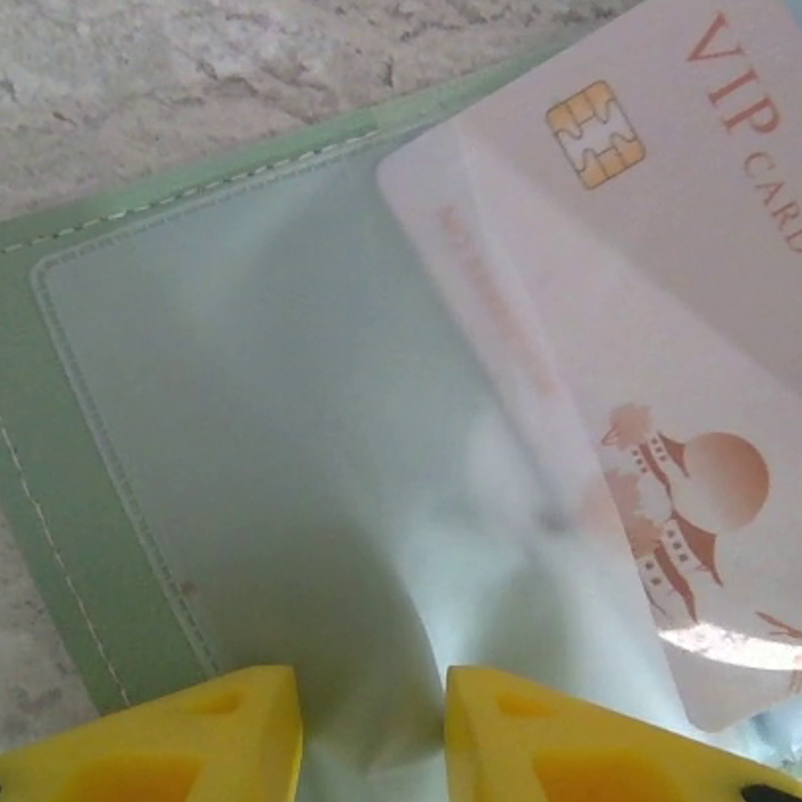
If this photo were printed on thin paper and viewed from the back against a light, which side would the card holder at pixel (x=40, y=467) be on, right or left?
[A] right [B] left
[A] right
If the credit card at pixel (x=741, y=319) were knocked straight sideways toward the closer of the photo's left and right edges, which edge would it head for, left or right?
[A] left [B] right
[B] right
Suppose the lens faces south horizontally: is the card holder at pixel (x=40, y=467) more to the east or west of the image centre?
[A] west [B] east
[B] east
